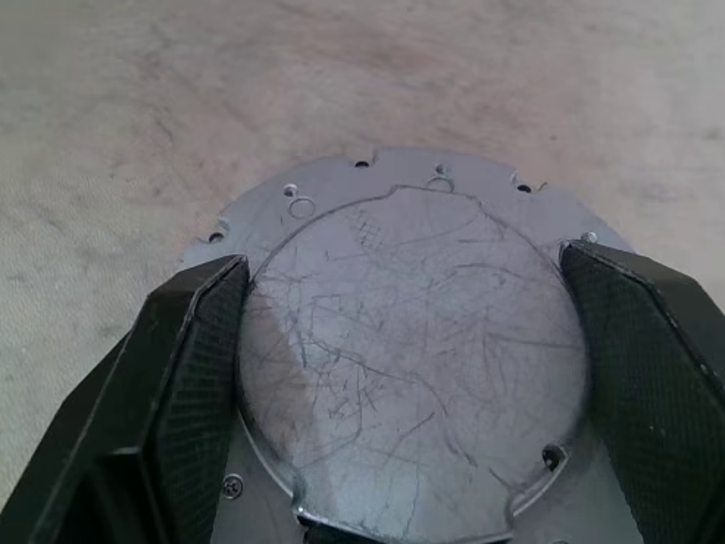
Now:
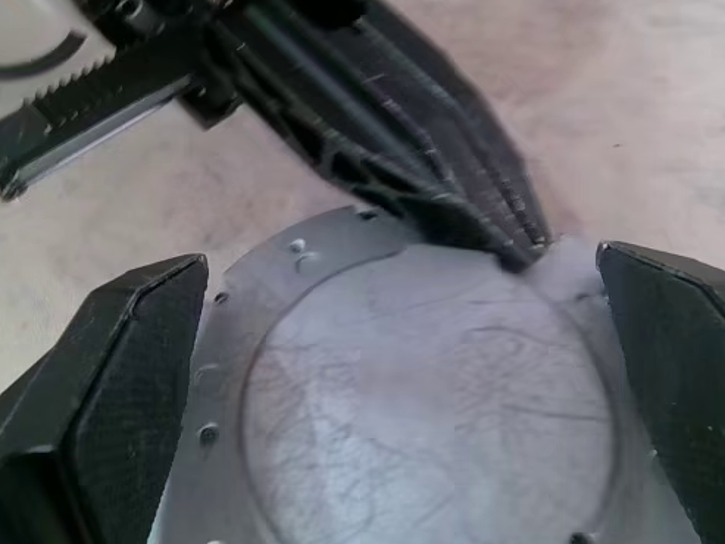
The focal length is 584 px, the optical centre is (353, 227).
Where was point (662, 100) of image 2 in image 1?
[594, 100]
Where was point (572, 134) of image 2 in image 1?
[515, 123]
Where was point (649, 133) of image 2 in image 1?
[582, 128]
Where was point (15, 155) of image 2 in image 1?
moved
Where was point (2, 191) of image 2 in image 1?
moved
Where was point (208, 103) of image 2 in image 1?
moved
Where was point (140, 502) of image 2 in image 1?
on the gripper
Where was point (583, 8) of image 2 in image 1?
[527, 7]
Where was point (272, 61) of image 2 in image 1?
moved
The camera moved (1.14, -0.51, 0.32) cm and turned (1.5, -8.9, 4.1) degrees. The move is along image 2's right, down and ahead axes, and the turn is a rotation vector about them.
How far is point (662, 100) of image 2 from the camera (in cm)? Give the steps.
In image 1: (594, 100)
Lens distortion: small
Without the rotation = (594, 100) rotated by (-1.5, 8.9, -4.1) degrees = (696, 85)
Shift in x = 696 - 662 = 34 px
Pixels from centre = 696 - 353 = 343 px
Depth = (focal length * move right - pixels from centre * move ahead) / shift = (584 * 1.14 - 343 * 0.32) / 34 = (665.76 - 109.76) / 34 = 556 / 34 = 16.4 cm
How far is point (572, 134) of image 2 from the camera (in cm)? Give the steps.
In image 1: (515, 123)
Lens distortion: small
Without the rotation = (515, 123) rotated by (-1.5, 8.9, -4.1) degrees = (609, 118)
Shift in x = 609 - 572 = 37 px
Pixels from centre = 609 - 353 = 256 px
Depth = (focal length * move right - pixels from centre * move ahead) / shift = (584 * 1.14 - 256 * 0.32) / 37 = (665.76 - 81.92) / 37 = 583.84 / 37 = 15.8 cm
